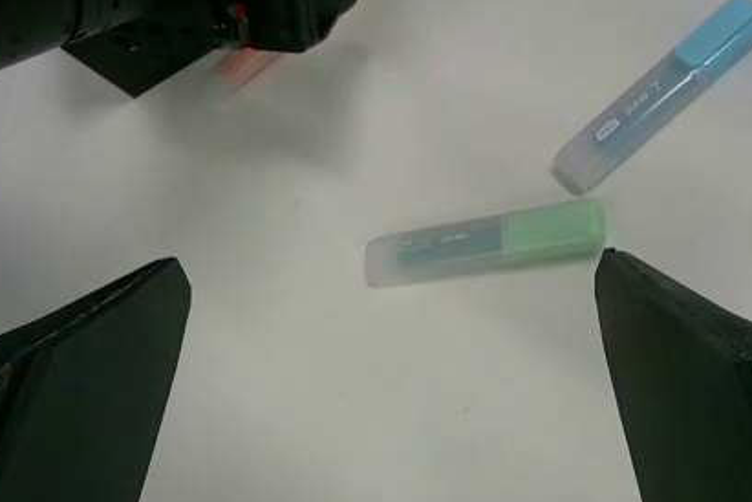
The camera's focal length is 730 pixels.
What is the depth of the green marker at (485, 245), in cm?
33.6
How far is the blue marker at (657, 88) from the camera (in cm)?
33.6
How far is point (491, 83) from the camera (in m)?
0.380
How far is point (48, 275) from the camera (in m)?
0.465
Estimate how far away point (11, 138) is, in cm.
54.6
